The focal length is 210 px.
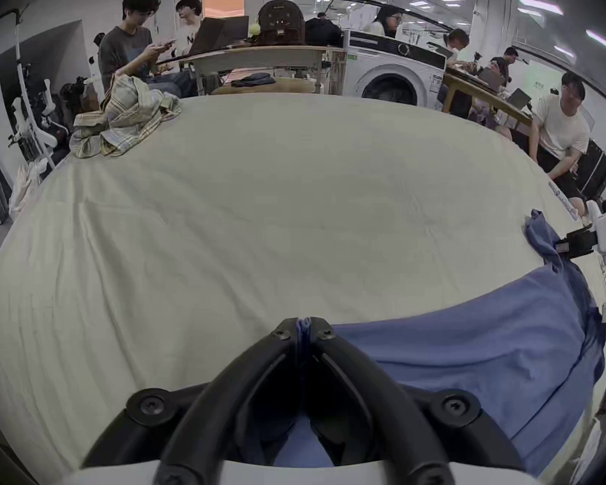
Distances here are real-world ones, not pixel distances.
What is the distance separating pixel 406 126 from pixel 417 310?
1.602 ft

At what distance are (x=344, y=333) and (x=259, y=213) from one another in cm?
15.6

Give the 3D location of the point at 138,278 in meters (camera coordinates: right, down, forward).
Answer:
(-0.168, 0.040, 0.173)

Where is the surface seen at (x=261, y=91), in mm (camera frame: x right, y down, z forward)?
(-270, -971, 1109)

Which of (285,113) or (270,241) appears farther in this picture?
(285,113)

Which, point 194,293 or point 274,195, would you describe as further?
point 274,195

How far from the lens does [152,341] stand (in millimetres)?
141

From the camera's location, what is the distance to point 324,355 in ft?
0.260

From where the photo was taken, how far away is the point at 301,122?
41.3 cm

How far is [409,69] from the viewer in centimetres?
76.7

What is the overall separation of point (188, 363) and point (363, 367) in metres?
0.141

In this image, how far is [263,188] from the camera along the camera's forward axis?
0.261m

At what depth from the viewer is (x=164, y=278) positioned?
17.7cm

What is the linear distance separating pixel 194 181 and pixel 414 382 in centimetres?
34.1

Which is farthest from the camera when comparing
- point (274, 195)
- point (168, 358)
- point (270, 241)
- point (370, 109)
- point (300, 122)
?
point (370, 109)

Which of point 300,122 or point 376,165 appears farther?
point 300,122

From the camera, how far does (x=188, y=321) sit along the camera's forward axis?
15.7 centimetres

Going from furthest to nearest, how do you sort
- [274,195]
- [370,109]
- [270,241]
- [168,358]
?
1. [370,109]
2. [274,195]
3. [270,241]
4. [168,358]

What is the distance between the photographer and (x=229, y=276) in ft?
0.611

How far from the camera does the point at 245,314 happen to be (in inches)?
6.55

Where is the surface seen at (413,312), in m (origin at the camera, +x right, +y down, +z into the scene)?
(0.102, 0.066, 0.172)

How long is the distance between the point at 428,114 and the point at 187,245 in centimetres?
84.9

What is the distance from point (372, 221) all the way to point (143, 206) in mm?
300
